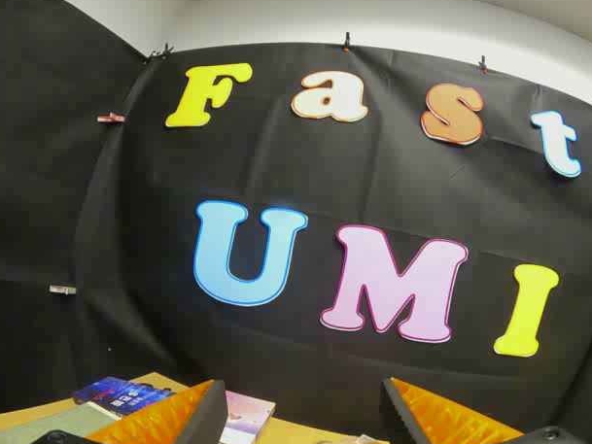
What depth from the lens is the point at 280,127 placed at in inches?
39.70

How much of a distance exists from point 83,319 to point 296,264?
869 millimetres

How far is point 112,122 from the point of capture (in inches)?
48.05

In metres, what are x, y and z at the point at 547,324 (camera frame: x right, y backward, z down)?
(0.733, -0.668, 0.317)

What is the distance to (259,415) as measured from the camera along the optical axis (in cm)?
58.5

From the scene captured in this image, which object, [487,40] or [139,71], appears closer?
[487,40]

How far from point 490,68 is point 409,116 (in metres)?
0.525

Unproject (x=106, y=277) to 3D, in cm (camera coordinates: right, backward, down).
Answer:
(-72.0, -104.0, 21.9)

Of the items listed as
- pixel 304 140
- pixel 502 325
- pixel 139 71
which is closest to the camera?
pixel 502 325

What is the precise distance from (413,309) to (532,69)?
49.65 inches

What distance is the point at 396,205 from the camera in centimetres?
86.0

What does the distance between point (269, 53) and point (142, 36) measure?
857 mm

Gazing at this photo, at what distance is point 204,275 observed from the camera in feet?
3.075

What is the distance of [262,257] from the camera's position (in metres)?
0.906

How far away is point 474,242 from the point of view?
2.580 feet

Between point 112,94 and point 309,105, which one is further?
point 112,94

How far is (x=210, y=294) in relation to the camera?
920 millimetres

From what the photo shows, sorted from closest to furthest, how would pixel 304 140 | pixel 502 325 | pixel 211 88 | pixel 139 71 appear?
pixel 502 325
pixel 304 140
pixel 211 88
pixel 139 71

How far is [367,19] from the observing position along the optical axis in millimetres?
1148

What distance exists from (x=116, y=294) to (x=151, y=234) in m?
0.305

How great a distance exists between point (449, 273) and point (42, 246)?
4.431 ft

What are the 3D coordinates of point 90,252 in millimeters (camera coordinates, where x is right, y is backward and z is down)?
(-795, -1049, 110)
